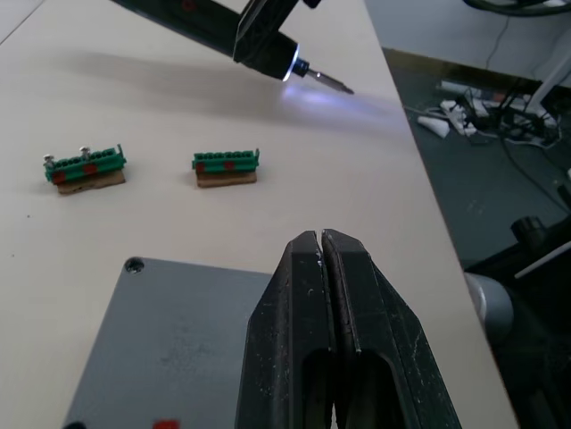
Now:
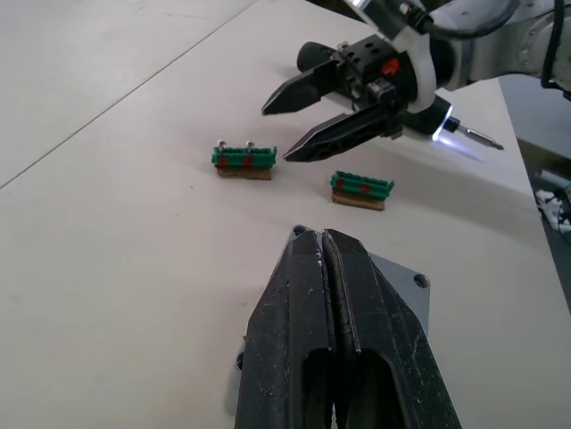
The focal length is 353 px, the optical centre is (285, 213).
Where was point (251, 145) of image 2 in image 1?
[86, 150]
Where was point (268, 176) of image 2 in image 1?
[122, 178]
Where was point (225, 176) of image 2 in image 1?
[68, 192]
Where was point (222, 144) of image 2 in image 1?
[50, 159]
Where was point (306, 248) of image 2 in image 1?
on the gripper
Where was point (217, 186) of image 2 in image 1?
[59, 205]
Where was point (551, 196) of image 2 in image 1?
[454, 104]
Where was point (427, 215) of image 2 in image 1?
[305, 174]
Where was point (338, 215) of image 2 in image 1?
[209, 201]
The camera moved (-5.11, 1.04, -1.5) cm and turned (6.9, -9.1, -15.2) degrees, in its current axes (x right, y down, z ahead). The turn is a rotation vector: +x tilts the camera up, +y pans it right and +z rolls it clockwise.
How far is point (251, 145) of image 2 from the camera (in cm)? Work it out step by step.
Match in image 1: (86, 150)
Lens distortion: small
Corrected for the turn = (86, 150) rotated by (-6.9, 9.1, 15.2) degrees = (173, 157)
Disparity in x = 173 - 251 = -78 px
Pixels from centre = 173 - 285 = -112 px
Depth = (focal length * move right - pixels from centre * move ahead) / disparity = (353 * (-5.11) - (-112) * (-1.5)) / (-78) = (-1803.83 - 168) / (-78) = -1971.83 / (-78) = 25.3 cm
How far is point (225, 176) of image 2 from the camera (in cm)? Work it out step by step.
Match in image 1: (68, 192)
Lens distortion: small
Corrected for the turn = (68, 192) rotated by (-6.9, 9.1, 15.2) degrees = (146, 190)
Disparity in x = 146 - 225 = -79 px
Pixels from centre = 146 - 285 = -139 px
Depth = (focal length * move right - pixels from centre * move ahead) / disparity = (353 * (-5.11) - (-139) * (-1.5)) / (-79) = (-1803.83 - 208.5) / (-79) = -2012.33 / (-79) = 25.5 cm
